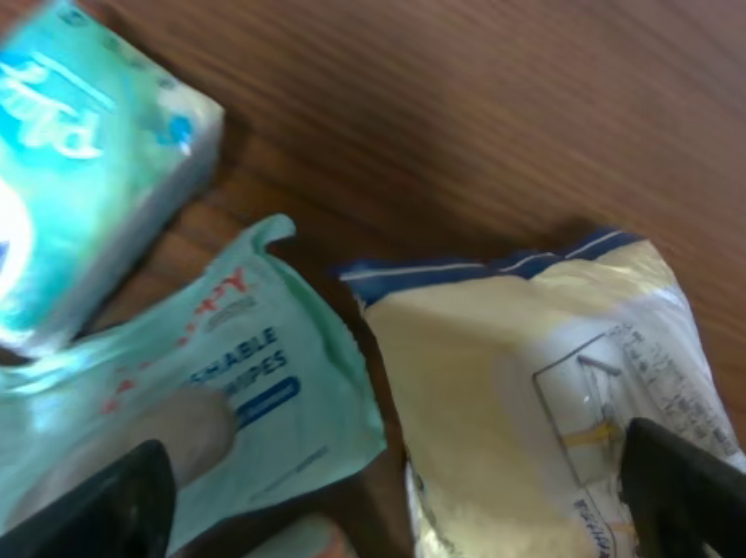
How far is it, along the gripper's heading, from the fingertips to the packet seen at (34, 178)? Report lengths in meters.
0.035 meters in the pointing direction.
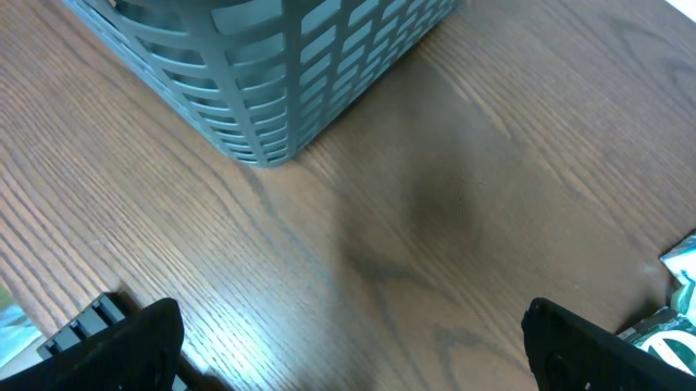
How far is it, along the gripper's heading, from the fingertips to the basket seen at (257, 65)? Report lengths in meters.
0.108 meters in the pointing direction.
